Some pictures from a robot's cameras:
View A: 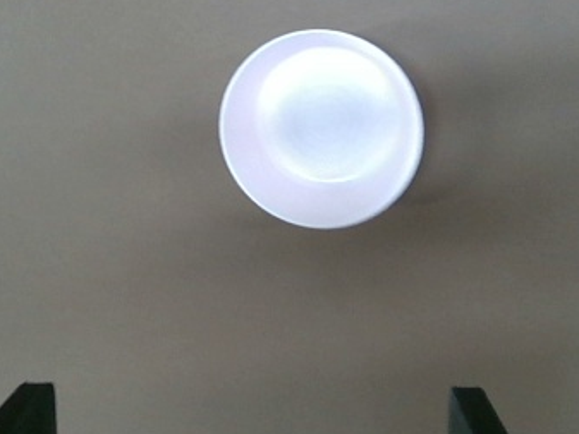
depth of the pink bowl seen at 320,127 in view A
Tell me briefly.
42.5cm or so.

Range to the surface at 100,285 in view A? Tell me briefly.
49.3cm from the camera.

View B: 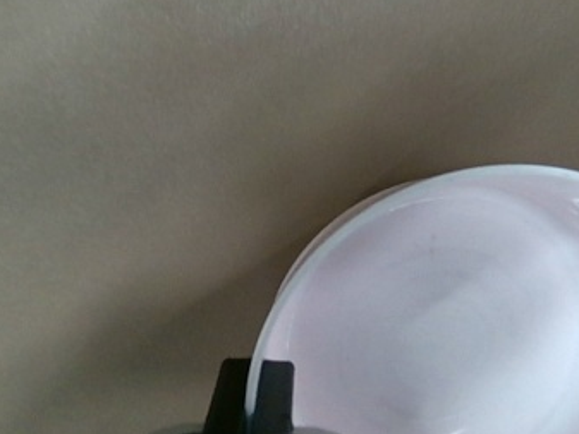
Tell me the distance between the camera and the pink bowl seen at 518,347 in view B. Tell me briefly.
Roughly 18.5cm from the viewpoint.

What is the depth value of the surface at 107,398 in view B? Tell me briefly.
18.9cm or so.

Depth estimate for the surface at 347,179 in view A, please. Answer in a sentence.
It's 43.2cm away.

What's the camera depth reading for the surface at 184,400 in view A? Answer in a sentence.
It's 51.2cm away.

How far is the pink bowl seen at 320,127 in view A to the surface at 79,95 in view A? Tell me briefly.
Roughly 16.7cm.

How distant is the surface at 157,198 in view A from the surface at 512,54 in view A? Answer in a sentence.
The distance is about 25.3cm.

